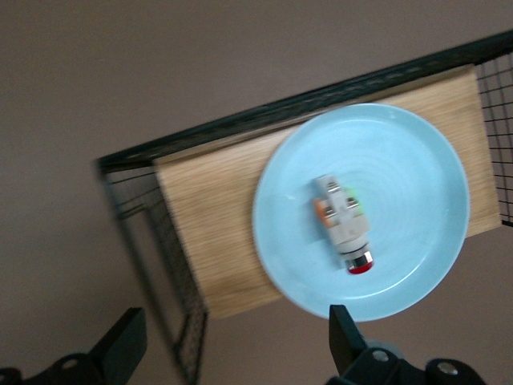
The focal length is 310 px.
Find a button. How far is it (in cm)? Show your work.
Location: (342, 226)
Opposite edges: (321, 176), (369, 269)
Span in the image = √((369 - 321)² + (269 - 176)²) = 105 px
True span ≈ 8.7 cm
Distance from the camera = focal length × true span / span in the image = 310 × 8.7 / 105 = 25.7 cm
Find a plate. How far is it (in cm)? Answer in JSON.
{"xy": [401, 160], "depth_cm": 26.5}
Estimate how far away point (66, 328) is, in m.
0.428
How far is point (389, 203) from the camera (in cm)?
27.3
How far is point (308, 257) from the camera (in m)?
0.278
